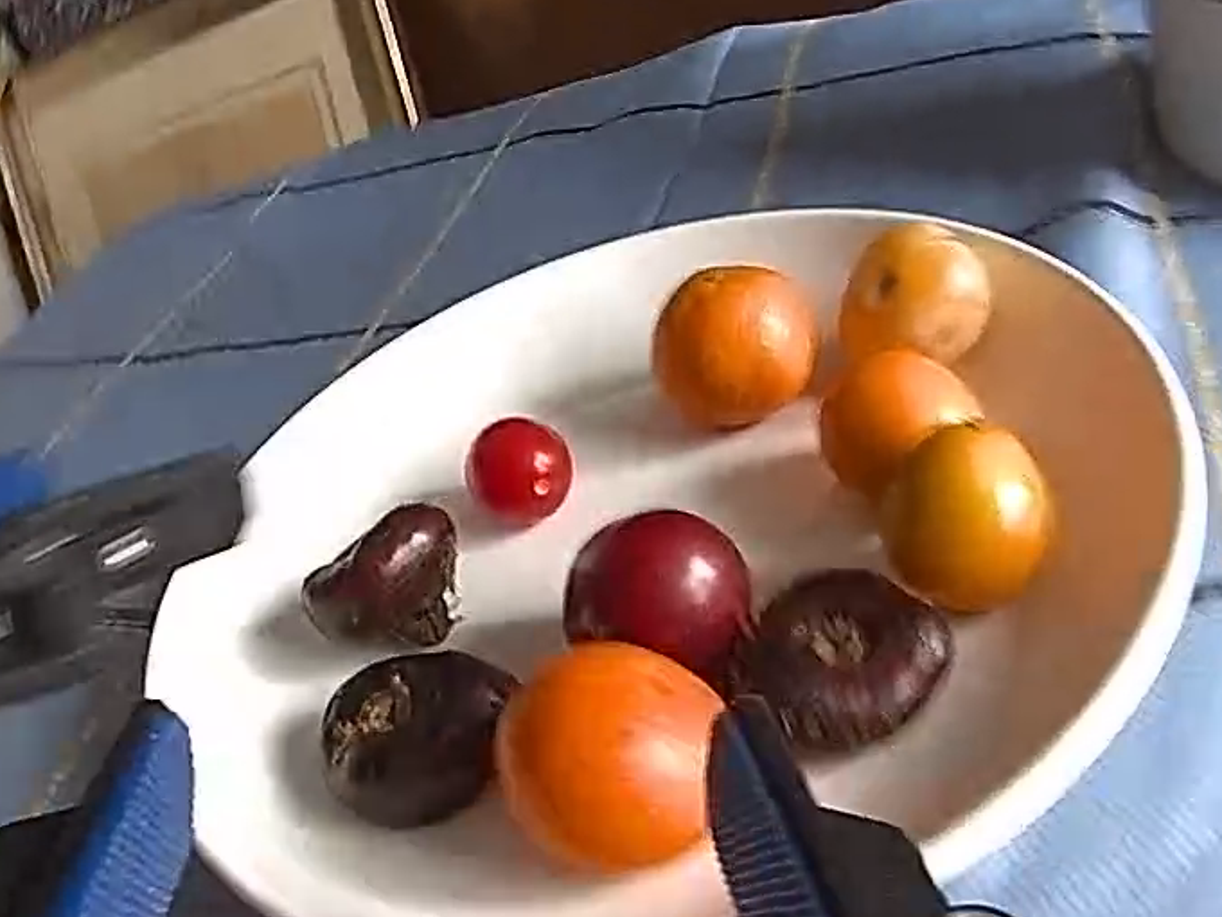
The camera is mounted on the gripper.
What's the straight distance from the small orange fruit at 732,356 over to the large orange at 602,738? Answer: 12.8 cm
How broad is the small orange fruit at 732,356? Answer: 4.4 cm
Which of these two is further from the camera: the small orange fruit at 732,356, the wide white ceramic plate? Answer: the small orange fruit
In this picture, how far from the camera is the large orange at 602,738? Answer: 18.7 cm
